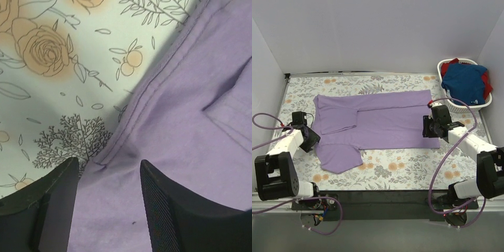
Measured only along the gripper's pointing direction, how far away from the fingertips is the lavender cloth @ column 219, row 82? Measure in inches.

1.8 inches

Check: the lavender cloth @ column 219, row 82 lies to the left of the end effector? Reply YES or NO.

NO

